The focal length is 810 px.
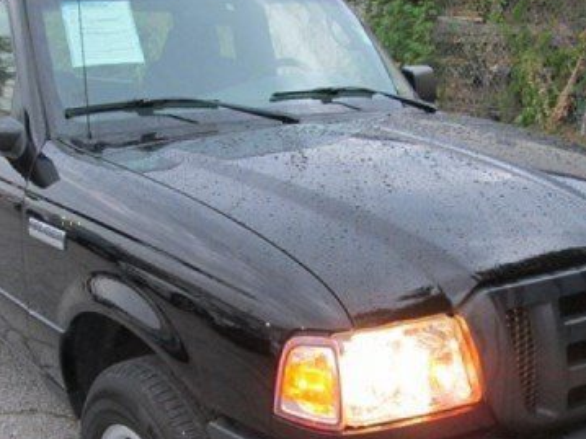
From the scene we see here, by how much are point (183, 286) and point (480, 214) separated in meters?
0.75

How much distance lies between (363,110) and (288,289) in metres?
1.51

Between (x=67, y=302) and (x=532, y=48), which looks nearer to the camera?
(x=67, y=302)

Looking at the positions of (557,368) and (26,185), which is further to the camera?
(26,185)

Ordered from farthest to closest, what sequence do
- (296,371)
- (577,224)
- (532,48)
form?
1. (532,48)
2. (577,224)
3. (296,371)

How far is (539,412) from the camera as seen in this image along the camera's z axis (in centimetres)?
178

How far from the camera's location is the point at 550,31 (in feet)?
26.9

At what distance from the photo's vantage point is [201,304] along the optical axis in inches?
73.3

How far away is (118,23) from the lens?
2.88m

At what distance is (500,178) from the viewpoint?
2.24 metres

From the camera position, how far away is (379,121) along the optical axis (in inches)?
115

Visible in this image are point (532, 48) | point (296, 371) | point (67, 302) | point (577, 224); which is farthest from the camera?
point (532, 48)

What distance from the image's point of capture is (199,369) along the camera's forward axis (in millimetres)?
1879

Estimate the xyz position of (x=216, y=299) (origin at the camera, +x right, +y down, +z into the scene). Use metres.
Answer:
(-0.18, 0.18, 1.83)

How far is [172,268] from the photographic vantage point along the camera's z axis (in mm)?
1966

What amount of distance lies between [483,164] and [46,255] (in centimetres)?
137

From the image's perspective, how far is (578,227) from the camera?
198 cm

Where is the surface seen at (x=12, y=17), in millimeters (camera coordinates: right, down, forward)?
(-1008, -724, 2921)

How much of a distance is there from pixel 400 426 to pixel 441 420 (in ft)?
0.31

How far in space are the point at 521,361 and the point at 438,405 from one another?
0.21m

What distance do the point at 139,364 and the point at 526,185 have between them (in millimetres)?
1143

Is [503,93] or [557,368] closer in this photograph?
[557,368]

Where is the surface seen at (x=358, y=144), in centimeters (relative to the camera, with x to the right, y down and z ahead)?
(20, -23, 256)
